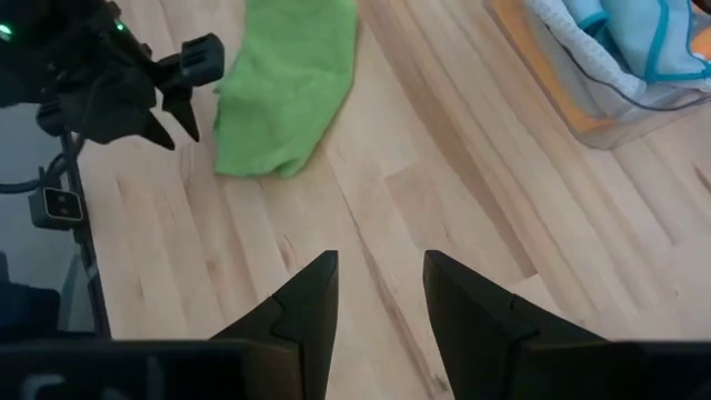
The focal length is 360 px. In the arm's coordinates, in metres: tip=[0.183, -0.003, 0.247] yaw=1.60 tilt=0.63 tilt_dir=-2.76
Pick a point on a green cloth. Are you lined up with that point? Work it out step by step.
Green cloth: at (282, 89)
Spot straight below the gripper: (429, 278)
Offset right in the picture ≈ -0.169 m
Offset up in the picture ≈ 0.233 m
Picture right, in the arm's axes = (cos(yaw), sin(yaw)) = (cos(1.60), sin(1.60)) = (-0.029, 1.000)
Picture up, in the arm's axes = (-sin(yaw), cos(yaw)) = (-1.000, -0.029)
Move = offset right · picture right + offset up · picture up = -0.169 · (-0.029, 1.000) + 0.233 · (-1.000, -0.029) = (-0.228, -0.176) m
Target = tip + move = (0.183, -0.003) + (-0.228, -0.176) = (-0.045, -0.179) m
Length of the move = √((-0.228)² + (-0.176)²) = 0.288 m
Lined up (within 0.02 m)? 0.288 ≥ 0.02, so no
